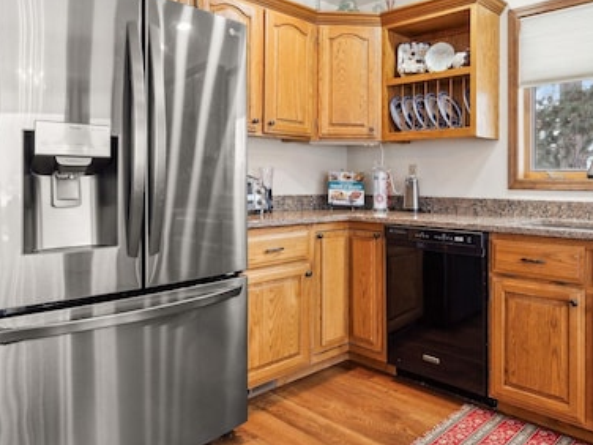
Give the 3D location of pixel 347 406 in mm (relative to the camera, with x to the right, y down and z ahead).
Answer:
(270, 920, 2528)

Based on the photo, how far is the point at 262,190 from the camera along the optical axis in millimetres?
3222

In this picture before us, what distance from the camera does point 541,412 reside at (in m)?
2.15

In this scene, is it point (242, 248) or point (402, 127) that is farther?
point (402, 127)

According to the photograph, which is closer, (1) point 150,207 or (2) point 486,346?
(1) point 150,207

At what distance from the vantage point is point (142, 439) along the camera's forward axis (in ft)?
6.40

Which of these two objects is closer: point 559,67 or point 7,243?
point 7,243

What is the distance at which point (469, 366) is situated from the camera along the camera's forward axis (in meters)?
2.42

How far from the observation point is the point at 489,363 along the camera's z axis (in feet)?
7.64

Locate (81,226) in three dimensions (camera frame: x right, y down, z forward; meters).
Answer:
(-0.71, 0.01, 1.82)

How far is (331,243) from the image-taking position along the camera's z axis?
2.90 metres

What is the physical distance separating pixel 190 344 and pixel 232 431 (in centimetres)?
55

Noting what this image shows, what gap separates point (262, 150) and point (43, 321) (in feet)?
6.15

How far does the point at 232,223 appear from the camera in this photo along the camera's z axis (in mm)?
2147

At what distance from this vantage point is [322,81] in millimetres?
3172

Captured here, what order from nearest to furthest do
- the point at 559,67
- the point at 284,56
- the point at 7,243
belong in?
the point at 7,243
the point at 559,67
the point at 284,56

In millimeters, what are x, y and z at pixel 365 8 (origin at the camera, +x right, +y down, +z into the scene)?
(522, -1601, 3624)

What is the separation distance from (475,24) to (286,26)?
113cm

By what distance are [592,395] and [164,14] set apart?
228cm

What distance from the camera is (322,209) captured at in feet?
11.9

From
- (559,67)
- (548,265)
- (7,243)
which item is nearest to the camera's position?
(7,243)

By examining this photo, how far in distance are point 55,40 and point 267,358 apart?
5.58 feet

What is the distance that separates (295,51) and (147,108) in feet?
4.81
